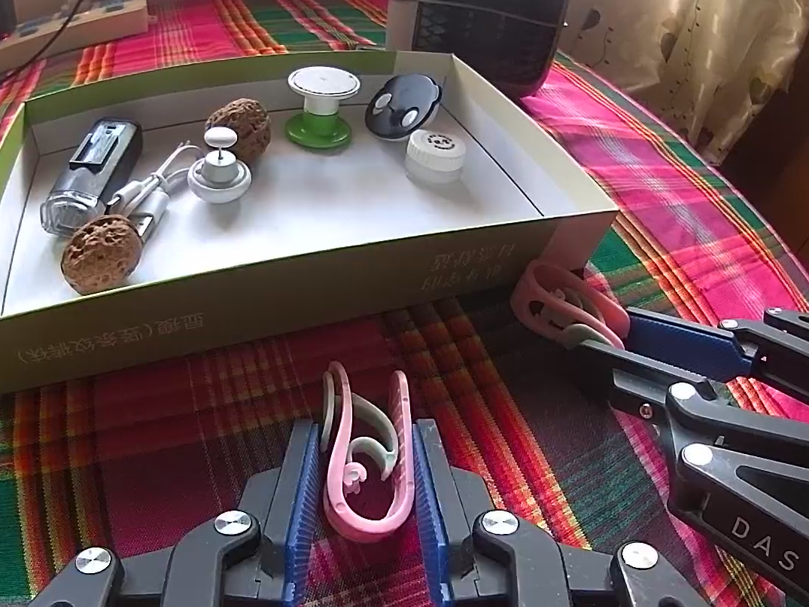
The pink clip near (541,302) lies at roughly 156 millimetres from the camera.
As far as I can tell, the white cap near (436,156) is 192 millimetres from the camera.
The white cap near (436,156) measures 26 millimetres across.
